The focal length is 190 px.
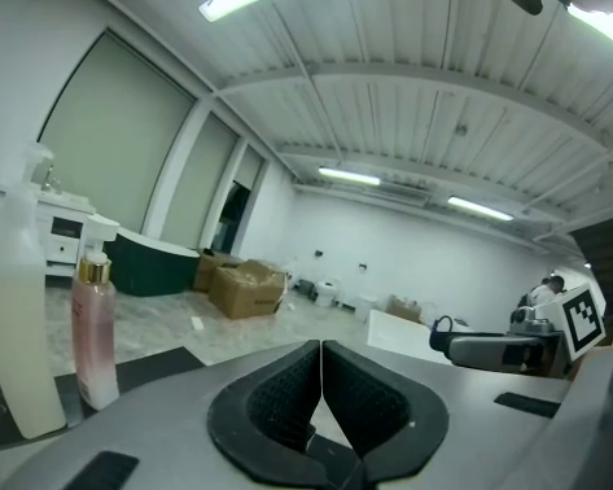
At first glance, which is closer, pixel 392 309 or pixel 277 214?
pixel 392 309

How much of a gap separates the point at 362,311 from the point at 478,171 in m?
3.268

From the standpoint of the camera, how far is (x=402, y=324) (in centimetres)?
197.9

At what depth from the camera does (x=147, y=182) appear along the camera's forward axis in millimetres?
2146

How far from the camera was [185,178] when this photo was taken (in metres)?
2.640

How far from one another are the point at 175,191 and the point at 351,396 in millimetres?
3259

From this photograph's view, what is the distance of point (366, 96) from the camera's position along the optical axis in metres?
1.935

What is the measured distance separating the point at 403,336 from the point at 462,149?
252.0 centimetres

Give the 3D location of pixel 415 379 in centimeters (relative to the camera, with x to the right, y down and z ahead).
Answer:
(3.9, 4.9, 5.7)

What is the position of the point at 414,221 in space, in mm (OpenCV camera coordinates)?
(2420, -545, 4044)

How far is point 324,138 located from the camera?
3.162 m

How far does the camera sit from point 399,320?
2.116 m

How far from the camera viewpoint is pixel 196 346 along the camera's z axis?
4.615 ft

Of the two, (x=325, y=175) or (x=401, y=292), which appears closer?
(x=401, y=292)

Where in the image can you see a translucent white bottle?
(18, 302)

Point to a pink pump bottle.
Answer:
(93, 331)

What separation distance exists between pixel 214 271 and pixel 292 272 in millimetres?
2228

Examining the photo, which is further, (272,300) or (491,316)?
(491,316)

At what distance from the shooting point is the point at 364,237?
438.3 centimetres
